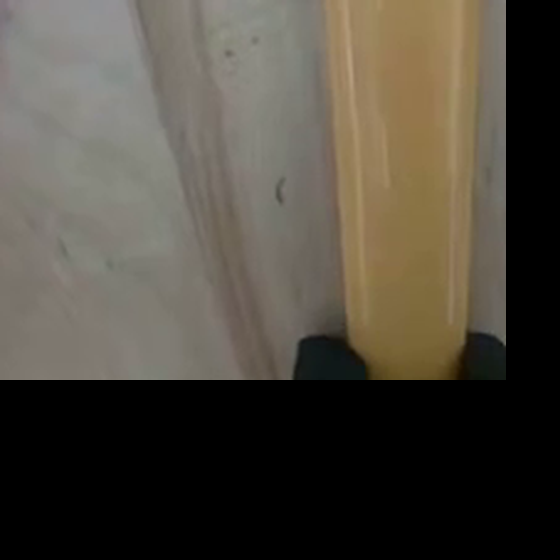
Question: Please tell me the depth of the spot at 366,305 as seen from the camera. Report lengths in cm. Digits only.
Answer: 8.7

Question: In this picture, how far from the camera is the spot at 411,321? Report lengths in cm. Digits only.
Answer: 8.6

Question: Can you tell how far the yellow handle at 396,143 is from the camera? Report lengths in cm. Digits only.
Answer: 8.2

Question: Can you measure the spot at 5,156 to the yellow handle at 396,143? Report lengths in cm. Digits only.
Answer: 4.4

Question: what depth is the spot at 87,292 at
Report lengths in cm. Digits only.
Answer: 9.4

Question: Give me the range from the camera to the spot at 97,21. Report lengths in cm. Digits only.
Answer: 8.8

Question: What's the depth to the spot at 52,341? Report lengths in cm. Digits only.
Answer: 9.6

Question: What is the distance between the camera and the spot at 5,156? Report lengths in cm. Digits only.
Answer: 9.3

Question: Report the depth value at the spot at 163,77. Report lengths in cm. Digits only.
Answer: 8.8

